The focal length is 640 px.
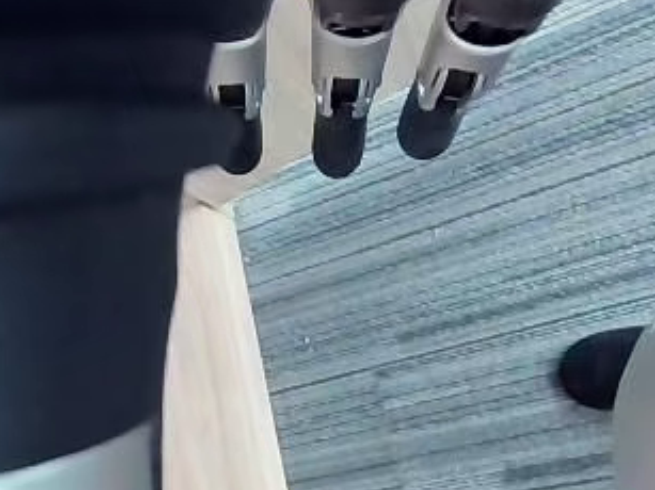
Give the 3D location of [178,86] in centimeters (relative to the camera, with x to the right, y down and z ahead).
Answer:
(-1.4, -1.5, 6.2)

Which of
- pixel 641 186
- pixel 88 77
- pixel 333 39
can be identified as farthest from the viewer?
pixel 641 186

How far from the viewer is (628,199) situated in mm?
563

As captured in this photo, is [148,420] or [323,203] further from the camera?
[323,203]

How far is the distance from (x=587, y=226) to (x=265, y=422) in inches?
13.29

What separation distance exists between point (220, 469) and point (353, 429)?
5.15 inches

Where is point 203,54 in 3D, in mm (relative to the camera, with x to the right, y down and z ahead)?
(-13, -19, 66)

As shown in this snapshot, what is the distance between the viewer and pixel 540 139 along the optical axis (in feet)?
1.953

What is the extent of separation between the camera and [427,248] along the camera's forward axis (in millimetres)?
610

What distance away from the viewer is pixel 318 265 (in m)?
0.643

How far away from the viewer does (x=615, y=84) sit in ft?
1.917

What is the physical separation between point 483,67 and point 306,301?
0.506m

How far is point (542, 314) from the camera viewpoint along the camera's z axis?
566mm

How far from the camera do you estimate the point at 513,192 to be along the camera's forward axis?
594mm

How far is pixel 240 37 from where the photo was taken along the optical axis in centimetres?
7.2

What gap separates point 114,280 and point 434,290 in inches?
21.85

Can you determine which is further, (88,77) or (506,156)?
(506,156)

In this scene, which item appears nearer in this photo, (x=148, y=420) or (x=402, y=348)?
(x=148, y=420)

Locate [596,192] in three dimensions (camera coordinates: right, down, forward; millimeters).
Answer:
(221, -41, 572)

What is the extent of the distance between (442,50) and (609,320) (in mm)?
464

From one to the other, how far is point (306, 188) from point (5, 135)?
0.615 meters

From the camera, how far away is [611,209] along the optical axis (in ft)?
1.855

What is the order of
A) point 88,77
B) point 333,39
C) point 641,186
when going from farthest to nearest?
1. point 641,186
2. point 333,39
3. point 88,77
